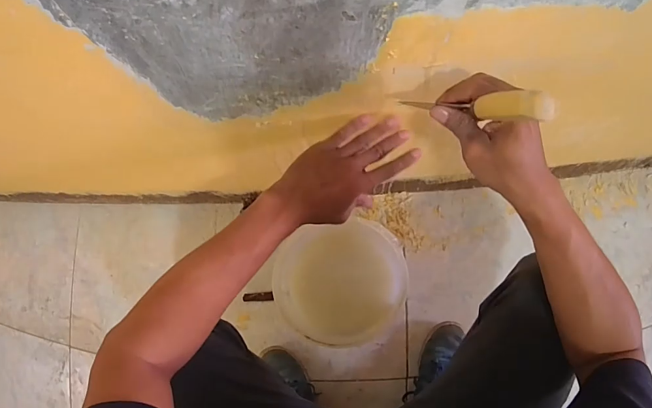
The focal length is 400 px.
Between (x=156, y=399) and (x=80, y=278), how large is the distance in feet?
2.439

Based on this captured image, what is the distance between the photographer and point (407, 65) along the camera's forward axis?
1.225 feet

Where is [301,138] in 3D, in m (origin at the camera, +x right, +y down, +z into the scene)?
(-0.033, -0.089, 0.539)

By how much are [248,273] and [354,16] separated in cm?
26.8

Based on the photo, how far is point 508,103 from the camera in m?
0.244

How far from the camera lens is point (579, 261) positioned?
310 millimetres

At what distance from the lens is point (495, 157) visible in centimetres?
30.5

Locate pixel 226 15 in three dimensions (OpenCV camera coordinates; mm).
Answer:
(-80, -150, 291)

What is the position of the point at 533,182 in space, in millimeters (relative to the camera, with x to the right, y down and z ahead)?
(172, -12, 304)

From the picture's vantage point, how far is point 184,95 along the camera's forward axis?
16.30 inches

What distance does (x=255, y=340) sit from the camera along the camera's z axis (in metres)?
0.782

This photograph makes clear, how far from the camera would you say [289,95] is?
425mm

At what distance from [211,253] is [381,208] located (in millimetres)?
488

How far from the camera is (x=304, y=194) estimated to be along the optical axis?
0.432 m

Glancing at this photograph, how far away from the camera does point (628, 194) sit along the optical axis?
77.4 cm

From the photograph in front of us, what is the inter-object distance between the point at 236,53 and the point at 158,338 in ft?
0.894
